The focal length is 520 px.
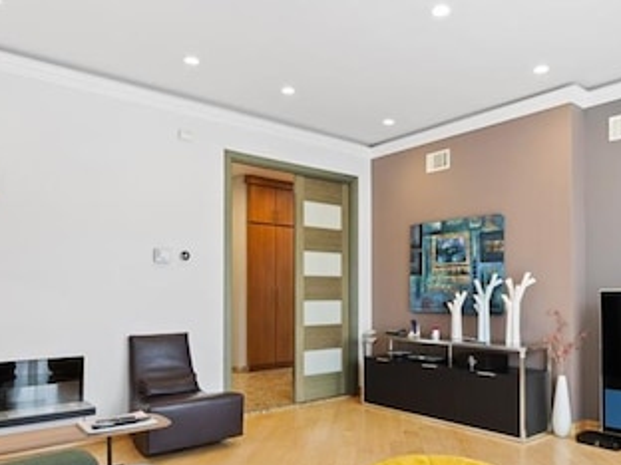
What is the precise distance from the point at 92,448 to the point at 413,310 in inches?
134

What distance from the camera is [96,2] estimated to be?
11.6ft

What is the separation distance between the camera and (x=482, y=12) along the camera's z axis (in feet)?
11.3

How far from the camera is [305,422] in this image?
4.90 m

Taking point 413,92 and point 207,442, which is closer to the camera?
point 207,442

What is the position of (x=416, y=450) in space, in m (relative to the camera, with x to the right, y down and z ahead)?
(0.86, 1.76, 3.89)

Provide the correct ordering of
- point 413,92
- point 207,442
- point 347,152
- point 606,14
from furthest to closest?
point 347,152
point 413,92
point 207,442
point 606,14

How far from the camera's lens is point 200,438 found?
394 centimetres

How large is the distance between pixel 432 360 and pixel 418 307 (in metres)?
0.70

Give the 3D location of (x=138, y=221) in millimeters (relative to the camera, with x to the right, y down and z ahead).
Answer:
(-1479, -56, 4756)

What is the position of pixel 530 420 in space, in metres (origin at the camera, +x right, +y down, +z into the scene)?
(1.89, 1.61, 4.09)

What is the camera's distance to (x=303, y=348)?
19.0 ft

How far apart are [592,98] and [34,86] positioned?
15.2ft

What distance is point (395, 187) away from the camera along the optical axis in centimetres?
617

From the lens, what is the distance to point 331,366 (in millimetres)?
6003

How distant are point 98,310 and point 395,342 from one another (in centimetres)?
316

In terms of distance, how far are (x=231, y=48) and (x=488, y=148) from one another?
8.67ft

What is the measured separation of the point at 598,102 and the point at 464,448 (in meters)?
3.24

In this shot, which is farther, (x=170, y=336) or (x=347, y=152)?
(x=347, y=152)

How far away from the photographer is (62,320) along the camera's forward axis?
4.29 meters

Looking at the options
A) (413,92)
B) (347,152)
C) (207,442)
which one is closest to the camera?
(207,442)

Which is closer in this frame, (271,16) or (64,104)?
(271,16)

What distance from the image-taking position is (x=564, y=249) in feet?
14.3
